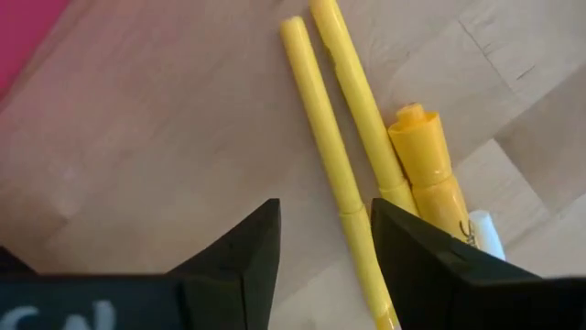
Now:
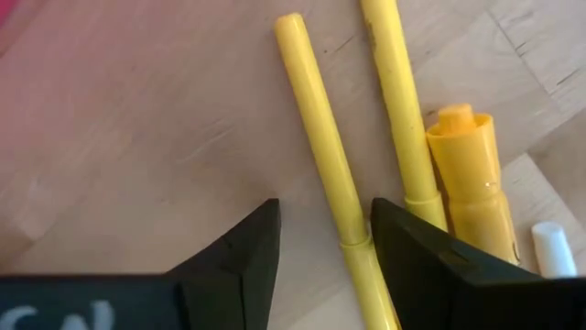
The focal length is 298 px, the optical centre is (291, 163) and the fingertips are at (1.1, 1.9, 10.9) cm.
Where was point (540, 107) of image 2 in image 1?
[503, 99]
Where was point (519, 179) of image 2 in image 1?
[487, 161]
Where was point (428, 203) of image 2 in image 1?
[398, 190]
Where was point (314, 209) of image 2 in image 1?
[314, 186]
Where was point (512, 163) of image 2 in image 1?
[481, 148]
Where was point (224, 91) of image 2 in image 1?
[236, 87]
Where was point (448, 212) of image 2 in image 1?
[413, 196]
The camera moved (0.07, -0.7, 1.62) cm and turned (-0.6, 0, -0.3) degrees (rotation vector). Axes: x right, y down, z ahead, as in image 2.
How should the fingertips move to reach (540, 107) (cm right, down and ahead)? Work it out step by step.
Same point in image 1: (503, 99)
Lens distortion: small
Corrected for the turn = (503, 99) rotated by (0.6, 0, 0.3) degrees = (504, 97)
Shift in x = 504 - 540 = -36 px
Pixels from centre = 504 - 291 = 213 px
Depth = (focal length * move right - pixels from centre * move ahead) / shift = (298 * 0.07 - 213 * 1.62) / (-36) = (20.86 - 345.06) / (-36) = -324.2 / (-36) = 9.0 cm
Right of the camera = (x - centre x) * depth / focal length = (540 - 291) * 9.0 / 298 = 7.5 cm
Down from the camera = (y - centre y) * depth / focal length = (107 - 163) * 9.0 / 298 = -1.7 cm
Offset = (right, down, depth) - fingertips = (7.5, -1.7, 9.0) - (1.1, 1.9, 10.9) = (6.4, -3.6, -1.9) cm
Between the fingers? no
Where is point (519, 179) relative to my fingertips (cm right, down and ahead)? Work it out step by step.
Same point in image 1: (487, 161)
Lens distortion: small
Corrected for the turn = (487, 161) rotated by (0.6, 0, 0.3) degrees = (487, 159)
Shift in x = 487 - 519 = -32 px
Pixels from centre = 487 - 291 = 196 px
Depth = (focal length * move right - pixels from centre * move ahead) / shift = (298 * 0.07 - 196 * 1.62) / (-32) = (20.86 - 317.52) / (-32) = -296.66 / (-32) = 9.3 cm
Right of the camera = (x - centre x) * depth / focal length = (519 - 291) * 9.3 / 298 = 7.1 cm
Down from the camera = (y - centre y) * depth / focal length = (179 - 163) * 9.3 / 298 = 0.5 cm
Offset = (right, down, depth) - fingertips = (7.1, 0.5, 9.3) - (1.1, 1.9, 10.9) = (6.0, -1.4, -1.6) cm
Between the fingers? no
